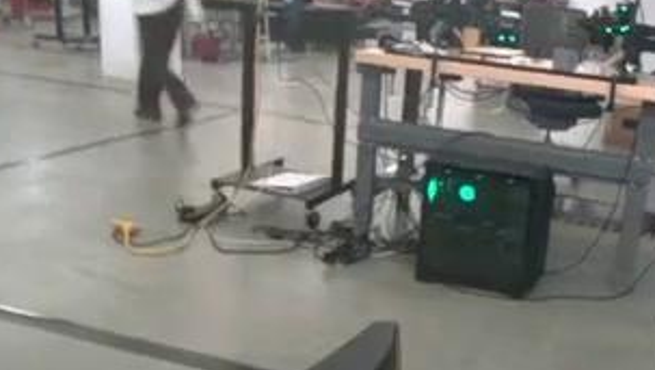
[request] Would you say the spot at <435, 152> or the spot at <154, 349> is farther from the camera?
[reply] the spot at <435, 152>
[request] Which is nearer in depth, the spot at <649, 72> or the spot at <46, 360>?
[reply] the spot at <46, 360>
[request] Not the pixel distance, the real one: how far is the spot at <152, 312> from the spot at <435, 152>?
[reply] 114 cm
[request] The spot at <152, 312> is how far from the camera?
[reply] 243 cm
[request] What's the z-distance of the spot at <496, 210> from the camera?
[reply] 254 cm
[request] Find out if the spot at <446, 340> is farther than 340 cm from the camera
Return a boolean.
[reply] false
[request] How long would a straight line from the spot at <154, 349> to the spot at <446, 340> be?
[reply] 88 cm
